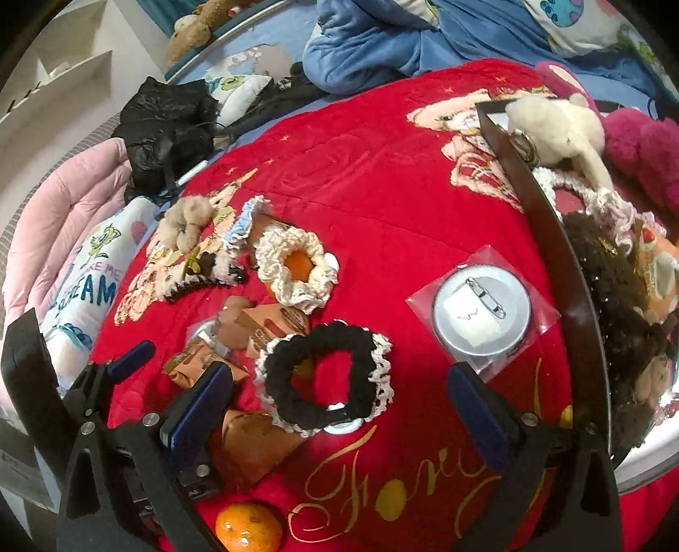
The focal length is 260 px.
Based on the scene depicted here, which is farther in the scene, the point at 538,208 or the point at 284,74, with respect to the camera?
the point at 284,74

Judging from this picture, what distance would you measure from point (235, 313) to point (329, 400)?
0.291 feet

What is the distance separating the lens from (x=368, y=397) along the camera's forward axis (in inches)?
4.45

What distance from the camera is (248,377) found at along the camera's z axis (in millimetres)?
166

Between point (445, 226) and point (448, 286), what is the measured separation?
0.174ft

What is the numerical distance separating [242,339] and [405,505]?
0.147 m

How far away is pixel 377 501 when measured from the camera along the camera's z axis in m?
0.092

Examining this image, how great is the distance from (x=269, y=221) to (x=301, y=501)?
216 millimetres

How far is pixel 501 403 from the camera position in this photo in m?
0.069

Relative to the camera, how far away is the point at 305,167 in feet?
1.096

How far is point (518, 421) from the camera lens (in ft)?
0.197

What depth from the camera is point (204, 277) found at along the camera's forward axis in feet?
0.792

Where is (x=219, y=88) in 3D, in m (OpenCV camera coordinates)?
(-0.523, -0.880, 0.810)

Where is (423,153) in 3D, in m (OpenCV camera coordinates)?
(0.088, -0.139, 0.234)

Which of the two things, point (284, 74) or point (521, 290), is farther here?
point (284, 74)

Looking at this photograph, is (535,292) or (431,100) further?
(431,100)

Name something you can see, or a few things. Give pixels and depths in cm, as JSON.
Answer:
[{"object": "cream scrunchie", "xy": [297, 266], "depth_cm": 17.1}, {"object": "dark-rimmed tray", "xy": [552, 238], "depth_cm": 10.2}]

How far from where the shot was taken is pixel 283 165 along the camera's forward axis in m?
0.378
